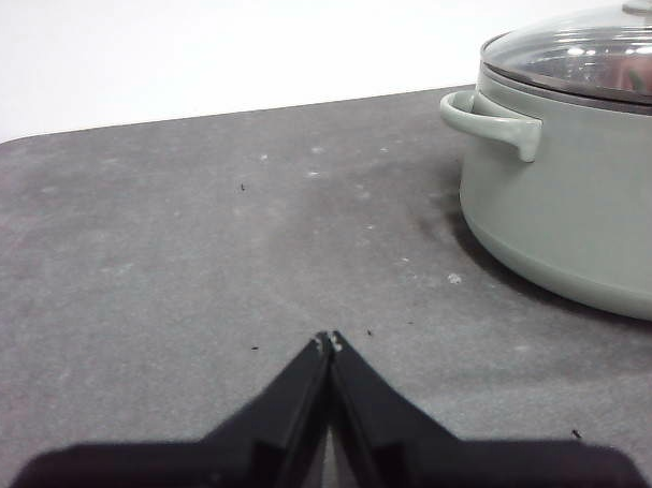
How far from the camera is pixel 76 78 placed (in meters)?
0.680

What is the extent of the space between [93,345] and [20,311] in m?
0.079

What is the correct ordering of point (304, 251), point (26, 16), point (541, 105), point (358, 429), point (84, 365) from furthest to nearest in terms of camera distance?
point (26, 16) → point (304, 251) → point (84, 365) → point (541, 105) → point (358, 429)

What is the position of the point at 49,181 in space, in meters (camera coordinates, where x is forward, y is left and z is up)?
(0.552, 0.309, 0.070)

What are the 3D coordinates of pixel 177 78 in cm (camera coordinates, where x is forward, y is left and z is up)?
(70.9, 21.3, 23.8)

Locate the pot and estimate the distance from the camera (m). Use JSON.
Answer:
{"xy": [578, 195], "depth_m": 0.270}

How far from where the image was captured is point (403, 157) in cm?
55.5

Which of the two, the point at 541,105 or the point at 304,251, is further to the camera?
the point at 304,251

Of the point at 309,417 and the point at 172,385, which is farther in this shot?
the point at 172,385

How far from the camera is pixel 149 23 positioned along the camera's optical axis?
66.7 cm

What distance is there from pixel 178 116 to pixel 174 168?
205mm

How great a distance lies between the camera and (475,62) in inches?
31.48

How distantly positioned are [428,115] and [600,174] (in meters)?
0.441

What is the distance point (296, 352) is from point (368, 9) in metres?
0.593

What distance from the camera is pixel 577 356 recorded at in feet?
0.915

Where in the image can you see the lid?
[594, 56]

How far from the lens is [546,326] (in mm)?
302

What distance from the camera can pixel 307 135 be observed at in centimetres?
63.7

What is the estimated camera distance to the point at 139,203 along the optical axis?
0.490 meters
